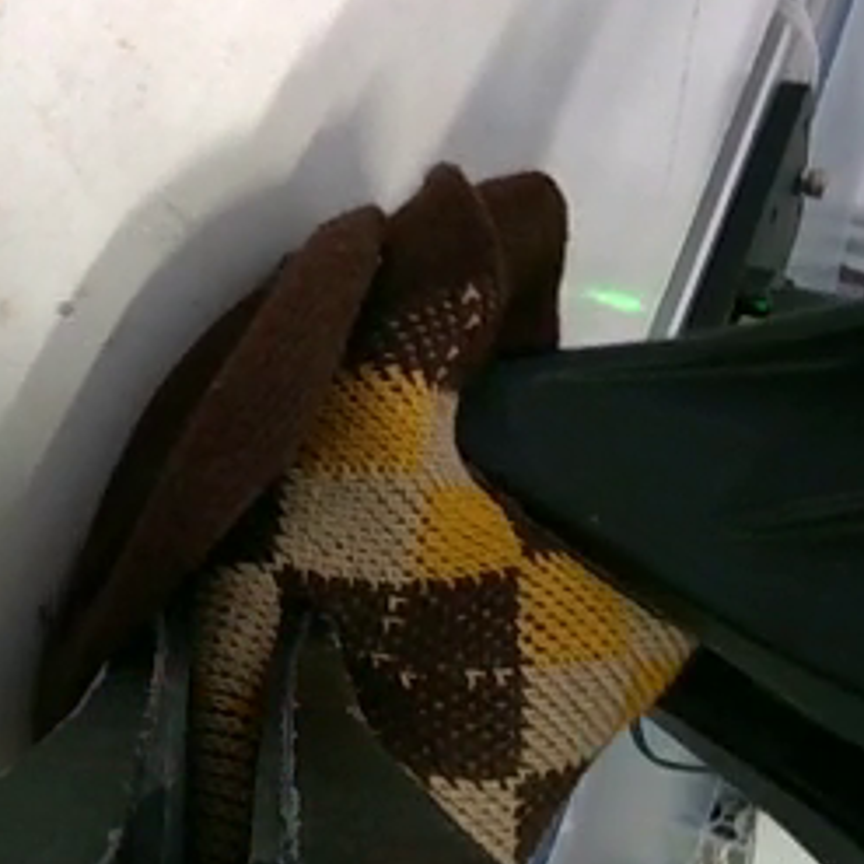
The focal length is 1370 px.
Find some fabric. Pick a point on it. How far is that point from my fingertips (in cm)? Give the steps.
Where the fingertips would meet: pixel (244, 637), depth ~ 14.9 cm
Fabric: pixel (292, 473), depth ~ 14.6 cm
Forward = object depth - fingertip depth = 14.6 - 14.9 = -0.3 cm
Right of the fingertips ~ 0.5 cm
Down from the fingertips ~ -1.8 cm
Total distance = sqrt(forward**2 + right**2 + down**2) = sqrt((-0.3)**2 + 0.5**2 + (-1.8)**2) = 1.9 cm
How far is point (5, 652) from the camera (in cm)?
13.7
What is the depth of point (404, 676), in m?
0.147
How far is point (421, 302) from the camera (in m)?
0.150
